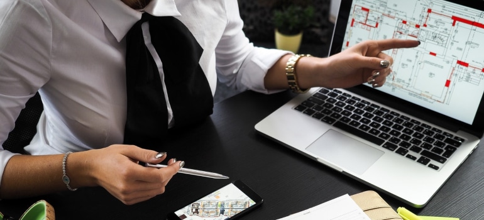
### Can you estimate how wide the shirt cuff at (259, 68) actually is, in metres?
0.086

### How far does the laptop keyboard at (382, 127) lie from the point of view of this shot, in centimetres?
121.4

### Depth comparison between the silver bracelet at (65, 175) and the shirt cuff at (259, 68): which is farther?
shirt cuff

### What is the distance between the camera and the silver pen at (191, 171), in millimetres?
1079

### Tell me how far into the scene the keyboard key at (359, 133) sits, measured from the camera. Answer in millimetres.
1205

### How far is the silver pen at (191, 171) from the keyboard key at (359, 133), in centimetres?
29.5

